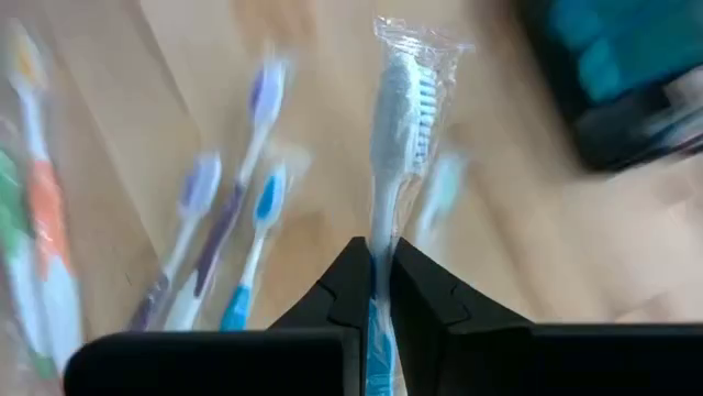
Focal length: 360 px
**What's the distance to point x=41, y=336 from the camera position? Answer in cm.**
18.1 centimetres from the camera.

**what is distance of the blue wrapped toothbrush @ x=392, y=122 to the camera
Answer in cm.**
10.0 centimetres, roughly.

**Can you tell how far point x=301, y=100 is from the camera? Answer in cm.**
The depth is 21.2 centimetres.

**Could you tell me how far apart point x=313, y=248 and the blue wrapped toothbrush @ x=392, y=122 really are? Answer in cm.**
Straight line: 11.8 centimetres.

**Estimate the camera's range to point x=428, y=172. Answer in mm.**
216 millimetres, roughly.

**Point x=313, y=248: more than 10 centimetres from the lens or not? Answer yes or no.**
Yes.

